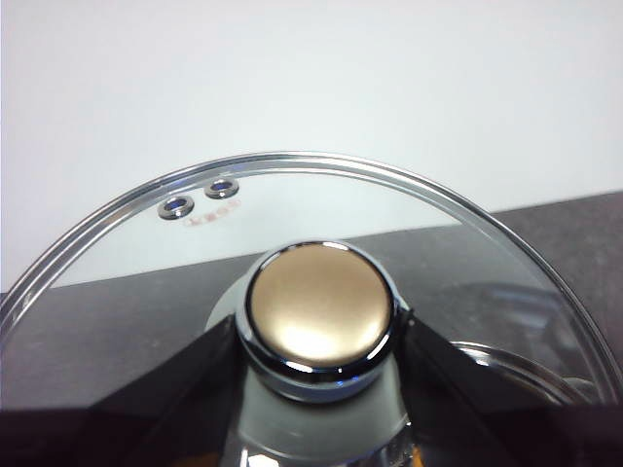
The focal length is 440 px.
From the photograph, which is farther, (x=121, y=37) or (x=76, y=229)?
(x=121, y=37)

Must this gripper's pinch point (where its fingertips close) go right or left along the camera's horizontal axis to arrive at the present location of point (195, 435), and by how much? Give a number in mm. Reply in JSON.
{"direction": "left", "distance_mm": 25}

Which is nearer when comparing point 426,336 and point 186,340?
point 426,336

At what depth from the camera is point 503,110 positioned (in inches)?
32.44

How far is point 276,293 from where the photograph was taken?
10.9cm

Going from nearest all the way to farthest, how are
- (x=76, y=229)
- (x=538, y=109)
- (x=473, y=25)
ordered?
(x=76, y=229) < (x=473, y=25) < (x=538, y=109)

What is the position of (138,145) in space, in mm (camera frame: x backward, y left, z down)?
(-722, 293, -145)

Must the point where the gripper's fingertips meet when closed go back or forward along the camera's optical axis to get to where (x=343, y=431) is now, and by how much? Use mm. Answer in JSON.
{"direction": "back", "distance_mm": 20}

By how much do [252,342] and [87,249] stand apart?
0.138 m

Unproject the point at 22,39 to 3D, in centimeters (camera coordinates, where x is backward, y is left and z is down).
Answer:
(-62.0, 41.6, -27.4)

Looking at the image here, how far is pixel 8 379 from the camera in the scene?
630mm

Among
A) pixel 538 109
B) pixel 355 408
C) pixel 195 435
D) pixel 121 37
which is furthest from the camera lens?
pixel 538 109

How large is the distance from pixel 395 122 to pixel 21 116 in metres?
0.599

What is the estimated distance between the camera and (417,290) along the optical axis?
72.2cm

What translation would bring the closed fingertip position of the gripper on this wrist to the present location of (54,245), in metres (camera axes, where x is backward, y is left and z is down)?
(-0.056, 0.112, -0.022)

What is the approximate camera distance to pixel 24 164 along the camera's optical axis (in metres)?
0.704

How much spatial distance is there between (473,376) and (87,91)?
735 mm

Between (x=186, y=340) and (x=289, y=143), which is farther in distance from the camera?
(x=289, y=143)

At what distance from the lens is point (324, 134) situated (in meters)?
0.776

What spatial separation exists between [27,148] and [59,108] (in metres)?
0.086

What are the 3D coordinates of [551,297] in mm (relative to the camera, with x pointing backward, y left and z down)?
(-200, -105, 28)

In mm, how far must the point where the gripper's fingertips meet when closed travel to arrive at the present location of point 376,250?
711

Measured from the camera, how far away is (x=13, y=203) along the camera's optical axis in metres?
0.730

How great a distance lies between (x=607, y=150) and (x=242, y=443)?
1042 millimetres

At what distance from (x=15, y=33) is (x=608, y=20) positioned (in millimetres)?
946

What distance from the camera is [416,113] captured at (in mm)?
792

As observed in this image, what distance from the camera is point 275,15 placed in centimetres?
67.1
